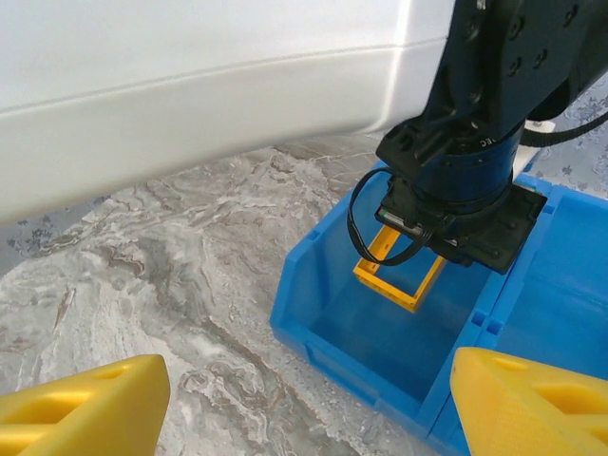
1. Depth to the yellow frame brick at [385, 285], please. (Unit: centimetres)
Roughly 36.3 centimeters
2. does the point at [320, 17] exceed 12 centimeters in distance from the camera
No
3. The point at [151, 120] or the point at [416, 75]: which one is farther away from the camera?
The point at [416, 75]
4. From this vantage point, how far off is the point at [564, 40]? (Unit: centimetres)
Roughly 12.0 centimeters
